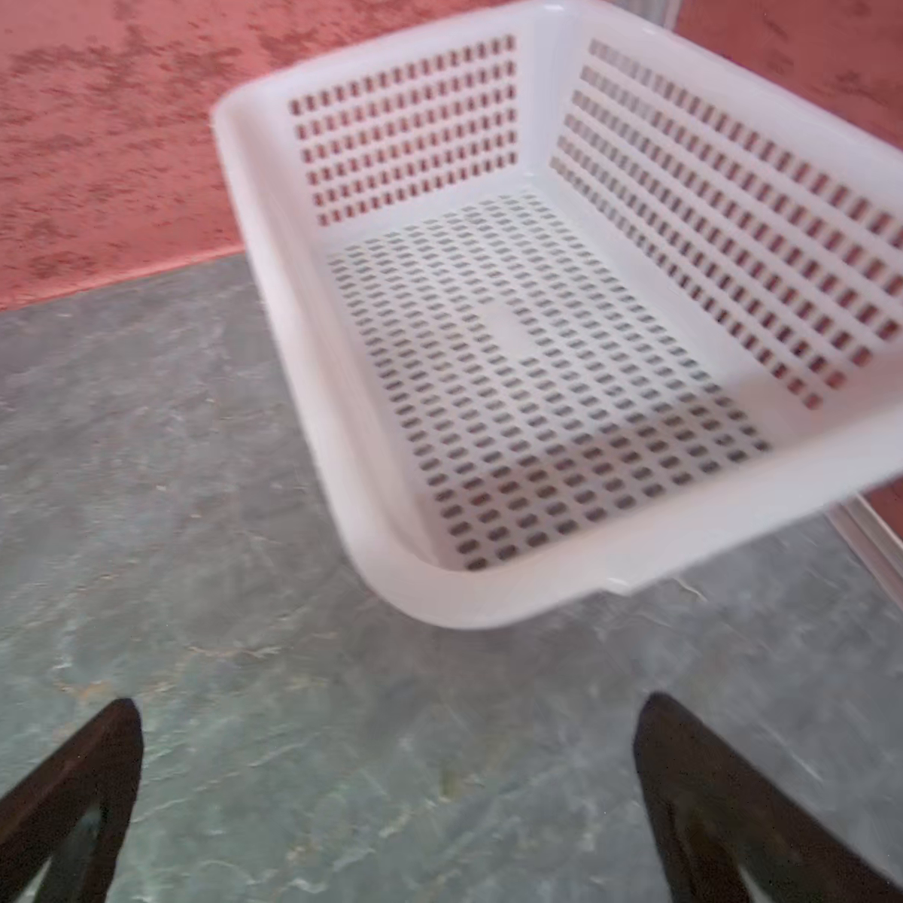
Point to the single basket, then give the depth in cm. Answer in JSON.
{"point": [285, 328], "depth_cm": 20}
